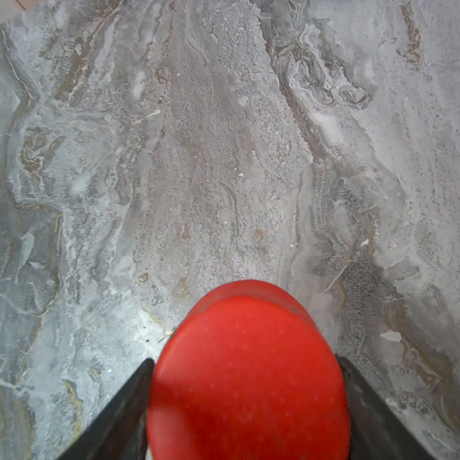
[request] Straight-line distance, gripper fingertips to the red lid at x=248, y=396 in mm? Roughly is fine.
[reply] 27 millimeters
